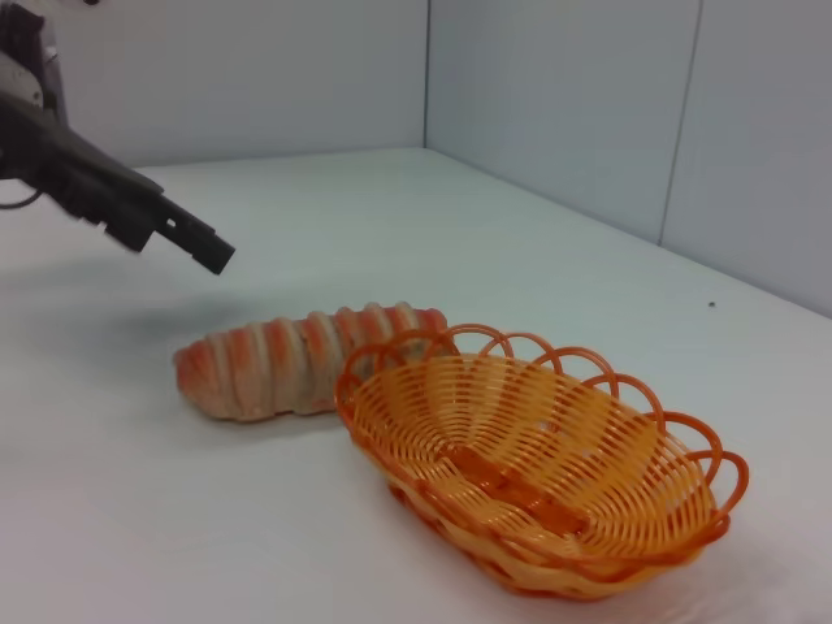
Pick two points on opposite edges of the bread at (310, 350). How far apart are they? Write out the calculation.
Actual size: about 4.9 cm
Endpoints: (305, 317), (321, 412)
Apparent size = sqrt((321 - 305)^2 + (412 - 317)^2) = 96 px
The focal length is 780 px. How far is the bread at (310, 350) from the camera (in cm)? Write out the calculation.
Depth = focal length * actual size / apparent size = 780 * 4.9 / 96 = 39.8 cm
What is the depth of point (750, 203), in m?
0.56
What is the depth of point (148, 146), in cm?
83.2
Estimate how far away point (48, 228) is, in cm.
65.2
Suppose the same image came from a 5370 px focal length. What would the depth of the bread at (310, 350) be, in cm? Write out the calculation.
Depth = focal length * actual size / apparent size = 5370 * 4.9 / 96 = 274.1 cm
